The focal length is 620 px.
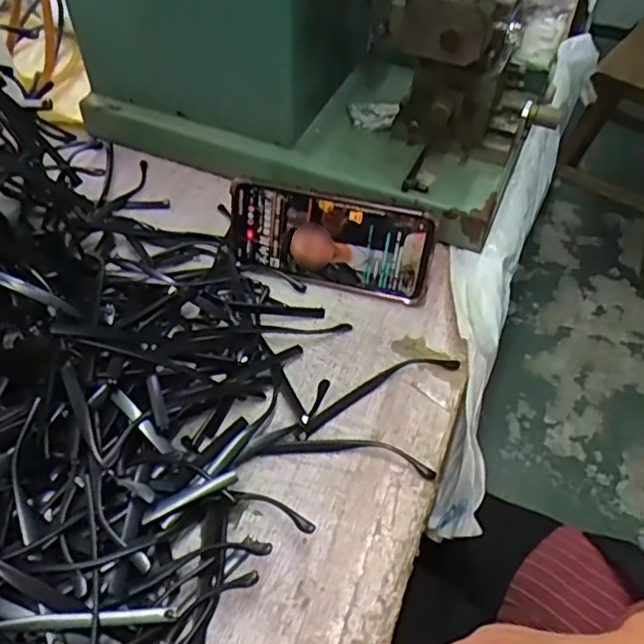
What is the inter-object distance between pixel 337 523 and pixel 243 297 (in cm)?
19.5

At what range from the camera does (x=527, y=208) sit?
62.2cm

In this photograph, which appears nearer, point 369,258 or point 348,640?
point 348,640

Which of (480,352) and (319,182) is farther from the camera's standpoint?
(319,182)

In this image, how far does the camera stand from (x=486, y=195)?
1.808ft

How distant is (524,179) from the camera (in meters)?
0.634

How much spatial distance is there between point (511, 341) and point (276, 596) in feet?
3.777

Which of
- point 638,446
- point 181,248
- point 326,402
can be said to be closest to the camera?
point 326,402

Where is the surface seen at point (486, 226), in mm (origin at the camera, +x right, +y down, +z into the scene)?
(140, -81, 528)

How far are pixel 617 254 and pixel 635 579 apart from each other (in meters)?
1.389

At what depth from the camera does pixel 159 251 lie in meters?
0.544

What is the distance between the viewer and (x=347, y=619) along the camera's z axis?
0.358 meters

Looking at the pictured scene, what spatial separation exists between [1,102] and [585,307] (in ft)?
4.579

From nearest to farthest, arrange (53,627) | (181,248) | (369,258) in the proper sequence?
(53,627)
(369,258)
(181,248)

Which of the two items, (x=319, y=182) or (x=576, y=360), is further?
(x=576, y=360)

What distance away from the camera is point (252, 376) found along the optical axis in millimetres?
452

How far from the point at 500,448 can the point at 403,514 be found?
922 millimetres

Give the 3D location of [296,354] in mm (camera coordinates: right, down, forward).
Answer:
(-19, 25, 473)

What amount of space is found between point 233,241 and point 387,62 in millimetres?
288

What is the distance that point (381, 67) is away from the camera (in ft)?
2.161

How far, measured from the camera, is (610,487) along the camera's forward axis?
1222 mm

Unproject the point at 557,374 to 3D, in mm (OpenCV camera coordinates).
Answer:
(529, 118, 1396)

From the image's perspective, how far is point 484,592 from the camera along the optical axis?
1.638ft
